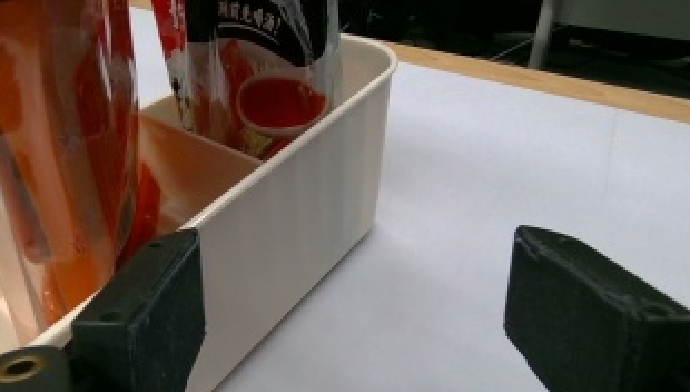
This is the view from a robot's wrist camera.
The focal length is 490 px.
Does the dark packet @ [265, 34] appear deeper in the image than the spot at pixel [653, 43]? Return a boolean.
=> False
